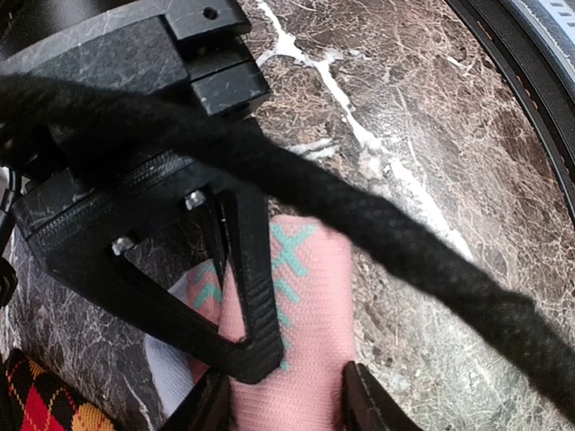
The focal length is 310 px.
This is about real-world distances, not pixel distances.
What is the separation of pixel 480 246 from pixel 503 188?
0.104 feet

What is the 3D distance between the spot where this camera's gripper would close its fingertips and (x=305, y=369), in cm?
0.9

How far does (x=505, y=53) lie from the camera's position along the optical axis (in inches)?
5.17

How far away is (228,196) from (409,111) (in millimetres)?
102

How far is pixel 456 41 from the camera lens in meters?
0.14

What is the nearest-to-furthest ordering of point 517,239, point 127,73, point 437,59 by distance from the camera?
1. point 127,73
2. point 517,239
3. point 437,59

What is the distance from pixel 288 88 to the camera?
14.7cm

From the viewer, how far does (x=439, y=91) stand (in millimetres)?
133

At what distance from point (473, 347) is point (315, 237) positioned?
0.09m

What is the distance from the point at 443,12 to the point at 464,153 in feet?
0.33

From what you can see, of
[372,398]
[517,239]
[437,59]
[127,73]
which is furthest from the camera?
[437,59]

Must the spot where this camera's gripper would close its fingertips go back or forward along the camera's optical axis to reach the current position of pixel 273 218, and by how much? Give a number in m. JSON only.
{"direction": "forward", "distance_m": 0.031}

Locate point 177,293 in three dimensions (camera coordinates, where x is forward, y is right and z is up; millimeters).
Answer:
(130, -46, -34)

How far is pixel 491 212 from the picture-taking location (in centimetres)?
11.7

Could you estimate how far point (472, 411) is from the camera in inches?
3.92

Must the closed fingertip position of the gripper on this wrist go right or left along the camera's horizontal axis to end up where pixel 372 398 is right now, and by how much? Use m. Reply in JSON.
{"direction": "right", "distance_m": 0.021}

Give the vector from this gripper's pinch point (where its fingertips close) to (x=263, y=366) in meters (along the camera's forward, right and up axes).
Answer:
(0.002, -0.008, 0.004)

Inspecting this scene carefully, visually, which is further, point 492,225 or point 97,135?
point 492,225

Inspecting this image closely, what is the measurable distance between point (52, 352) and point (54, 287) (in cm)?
4.1

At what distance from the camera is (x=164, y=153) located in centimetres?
6.7

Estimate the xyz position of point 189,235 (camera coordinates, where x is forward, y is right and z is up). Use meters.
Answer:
(0.139, -0.042, -0.009)

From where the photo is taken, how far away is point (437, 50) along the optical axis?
0.454ft

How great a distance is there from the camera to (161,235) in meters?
0.14

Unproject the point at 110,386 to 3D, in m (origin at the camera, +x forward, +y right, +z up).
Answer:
(0.129, -0.090, -0.090)

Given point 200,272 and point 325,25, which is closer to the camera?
point 200,272

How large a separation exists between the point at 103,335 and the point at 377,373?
13.5 centimetres

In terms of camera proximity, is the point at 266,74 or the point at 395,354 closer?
the point at 395,354
